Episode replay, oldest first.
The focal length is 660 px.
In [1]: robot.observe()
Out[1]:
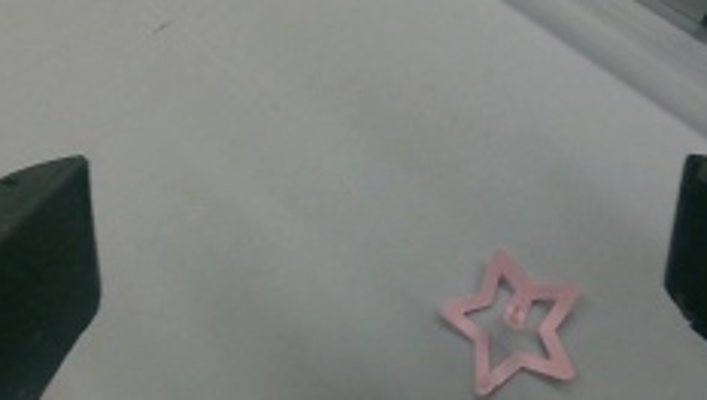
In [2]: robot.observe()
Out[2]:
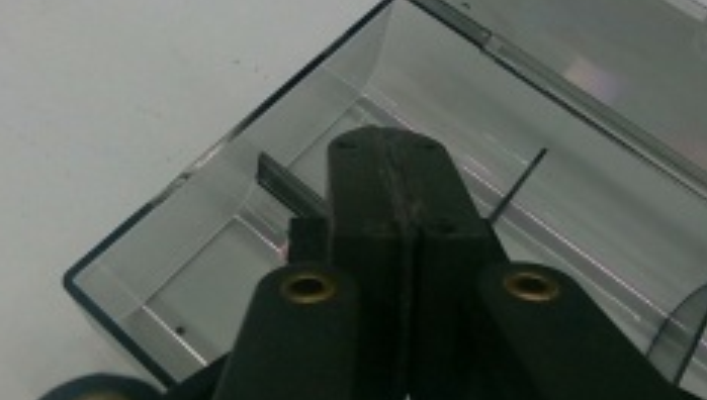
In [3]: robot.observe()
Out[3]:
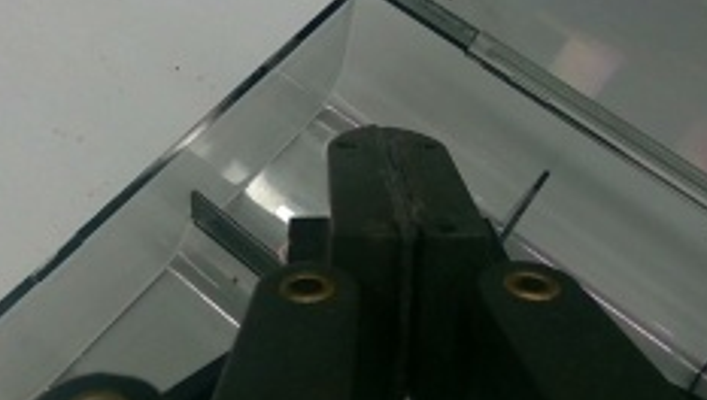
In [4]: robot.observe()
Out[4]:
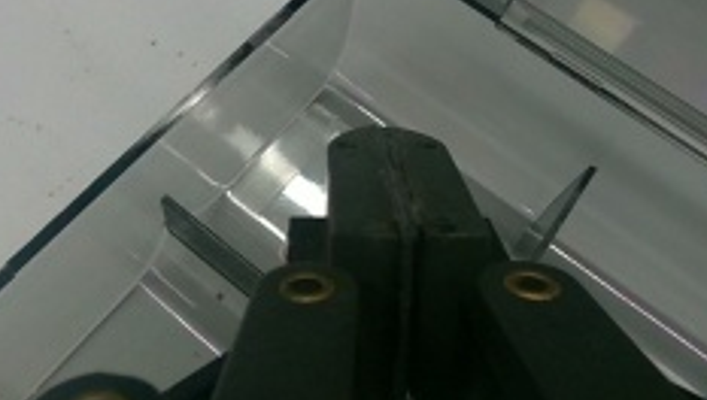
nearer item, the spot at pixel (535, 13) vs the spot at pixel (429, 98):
spot at pixel (535, 13)
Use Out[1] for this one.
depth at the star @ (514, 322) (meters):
0.146
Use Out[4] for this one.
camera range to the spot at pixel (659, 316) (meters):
0.149
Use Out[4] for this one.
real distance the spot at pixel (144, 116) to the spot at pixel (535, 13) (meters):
0.091
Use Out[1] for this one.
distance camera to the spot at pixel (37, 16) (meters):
0.182
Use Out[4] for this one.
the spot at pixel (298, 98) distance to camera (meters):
0.149
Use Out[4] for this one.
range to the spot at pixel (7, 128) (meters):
0.147
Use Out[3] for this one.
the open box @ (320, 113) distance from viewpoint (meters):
0.185
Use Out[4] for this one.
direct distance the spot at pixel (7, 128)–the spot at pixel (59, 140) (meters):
0.012
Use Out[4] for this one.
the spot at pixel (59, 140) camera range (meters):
0.148
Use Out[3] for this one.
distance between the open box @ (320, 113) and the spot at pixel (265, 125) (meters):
0.032
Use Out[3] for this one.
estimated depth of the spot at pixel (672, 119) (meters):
0.206
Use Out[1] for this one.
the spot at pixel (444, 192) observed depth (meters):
0.159
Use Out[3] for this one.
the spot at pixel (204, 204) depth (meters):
0.146
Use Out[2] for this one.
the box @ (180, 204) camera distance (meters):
0.159
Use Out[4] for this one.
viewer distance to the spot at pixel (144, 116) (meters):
0.153
